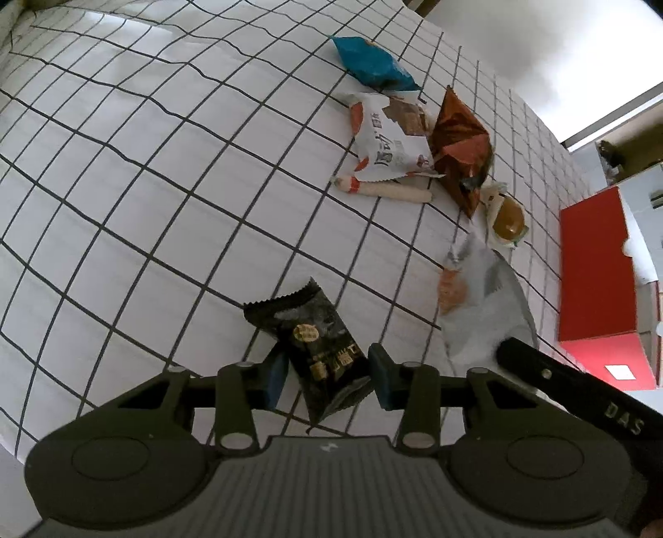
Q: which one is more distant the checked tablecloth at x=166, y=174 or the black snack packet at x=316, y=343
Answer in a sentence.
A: Comparing how far the checked tablecloth at x=166, y=174 and the black snack packet at x=316, y=343 are from the camera, the farther is the checked tablecloth.
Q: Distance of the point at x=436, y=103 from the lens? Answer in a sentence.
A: In camera coordinates, the point at x=436, y=103 has a depth of 28.9 centimeters.
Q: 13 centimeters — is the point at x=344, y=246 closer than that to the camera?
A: No
